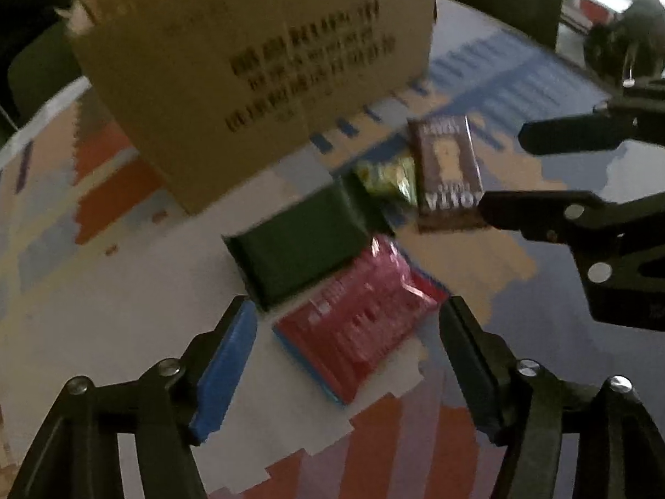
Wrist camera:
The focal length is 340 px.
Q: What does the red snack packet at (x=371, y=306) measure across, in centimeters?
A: 4.7 cm
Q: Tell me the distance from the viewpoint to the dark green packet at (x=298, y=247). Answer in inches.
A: 7.3 in
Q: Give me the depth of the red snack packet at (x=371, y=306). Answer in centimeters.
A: 16.1 cm
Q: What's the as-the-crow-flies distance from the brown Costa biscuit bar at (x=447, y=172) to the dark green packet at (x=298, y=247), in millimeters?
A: 105 mm
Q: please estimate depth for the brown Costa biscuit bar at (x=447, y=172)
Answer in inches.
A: 8.2 in
